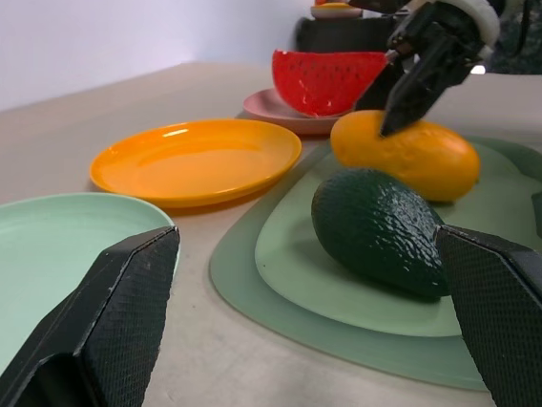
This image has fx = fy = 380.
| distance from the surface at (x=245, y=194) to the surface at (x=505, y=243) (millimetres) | 228 |
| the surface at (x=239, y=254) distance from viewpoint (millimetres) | 240 |
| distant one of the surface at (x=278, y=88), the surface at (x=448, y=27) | surface at (x=278, y=88) |
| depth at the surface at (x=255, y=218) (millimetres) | 276 |
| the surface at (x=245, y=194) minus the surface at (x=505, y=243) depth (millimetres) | 216 |
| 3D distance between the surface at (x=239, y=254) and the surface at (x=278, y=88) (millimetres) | 317 |
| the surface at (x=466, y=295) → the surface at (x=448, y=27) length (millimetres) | 238 |
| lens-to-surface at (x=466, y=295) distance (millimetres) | 87 |
